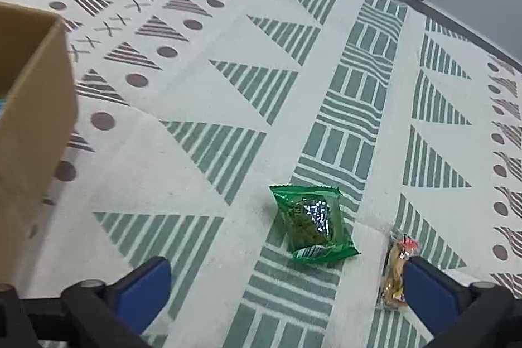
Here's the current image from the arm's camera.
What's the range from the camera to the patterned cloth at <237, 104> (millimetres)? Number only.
319
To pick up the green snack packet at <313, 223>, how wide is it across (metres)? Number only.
0.037
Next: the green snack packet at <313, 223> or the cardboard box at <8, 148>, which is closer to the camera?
cardboard box
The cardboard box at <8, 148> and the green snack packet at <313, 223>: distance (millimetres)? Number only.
172
